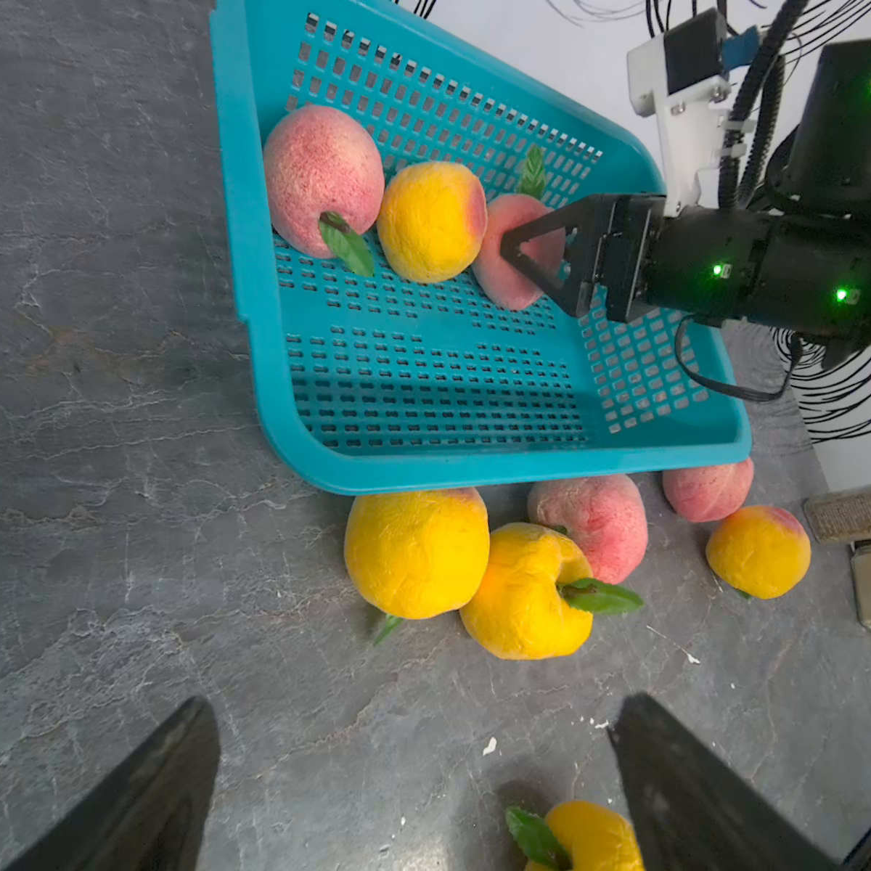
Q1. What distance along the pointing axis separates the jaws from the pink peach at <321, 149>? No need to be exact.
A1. 236mm in the pointing direction.

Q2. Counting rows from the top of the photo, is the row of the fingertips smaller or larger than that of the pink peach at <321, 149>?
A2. The row number is larger for the fingertips.

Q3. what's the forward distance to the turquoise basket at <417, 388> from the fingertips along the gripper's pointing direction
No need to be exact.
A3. 253mm in the pointing direction.

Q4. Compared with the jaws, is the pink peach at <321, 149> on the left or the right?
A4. Going by the photo, left.

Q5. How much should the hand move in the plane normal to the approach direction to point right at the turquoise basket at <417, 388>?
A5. Go 2mm right and 34mm down.

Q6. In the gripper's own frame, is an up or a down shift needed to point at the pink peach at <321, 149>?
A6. Shift up.

